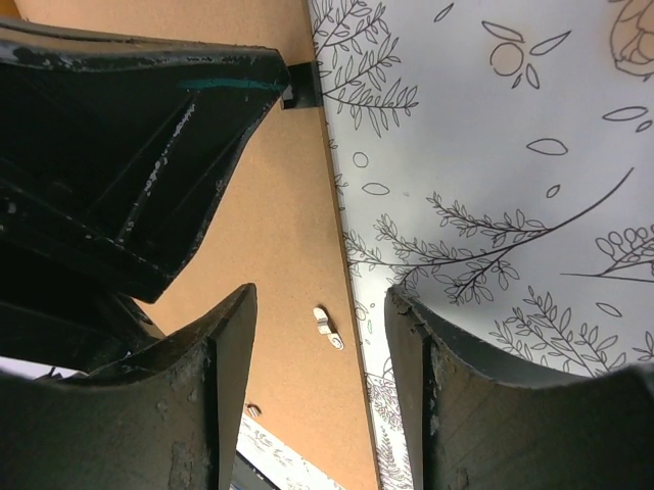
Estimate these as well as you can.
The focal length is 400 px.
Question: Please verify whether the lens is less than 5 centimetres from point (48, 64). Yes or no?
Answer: No.

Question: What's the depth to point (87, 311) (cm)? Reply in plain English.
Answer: It's 9.6 centimetres away.

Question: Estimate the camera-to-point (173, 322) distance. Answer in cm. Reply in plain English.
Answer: The camera is 34.7 centimetres from point (173, 322).

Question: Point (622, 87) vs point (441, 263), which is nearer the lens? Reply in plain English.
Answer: Point (622, 87) is closest.

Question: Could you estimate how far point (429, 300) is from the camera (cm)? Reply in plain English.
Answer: Point (429, 300) sits about 14.2 centimetres away.

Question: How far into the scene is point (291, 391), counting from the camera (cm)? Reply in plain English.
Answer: Close to 24.3 centimetres.

